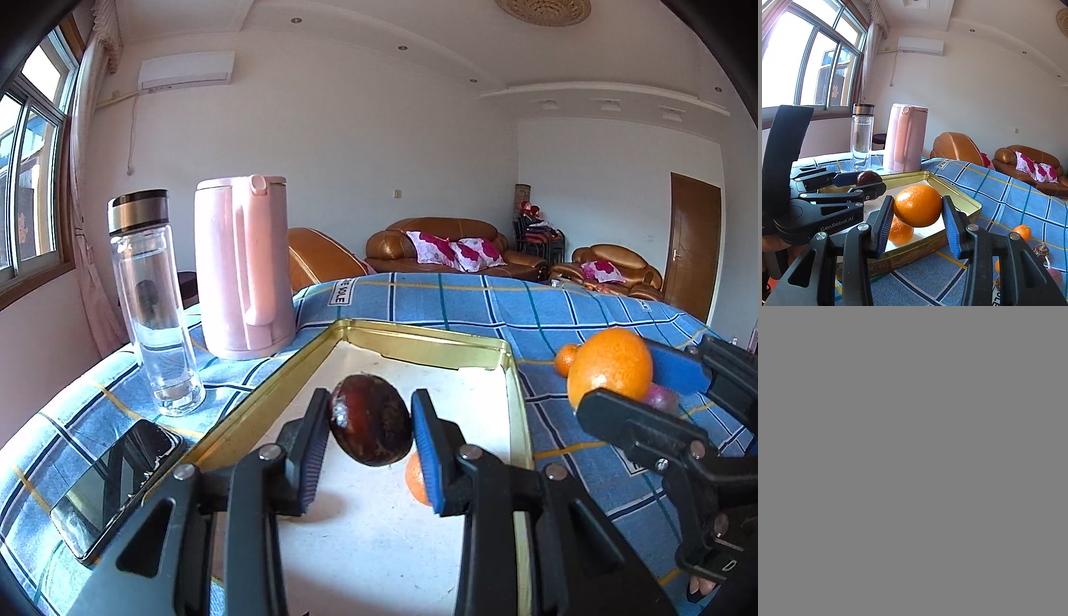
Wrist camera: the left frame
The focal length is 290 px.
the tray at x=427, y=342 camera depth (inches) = 12.4
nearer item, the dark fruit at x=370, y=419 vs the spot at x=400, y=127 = dark fruit at x=370, y=419
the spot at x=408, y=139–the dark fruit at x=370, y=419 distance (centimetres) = 326.6
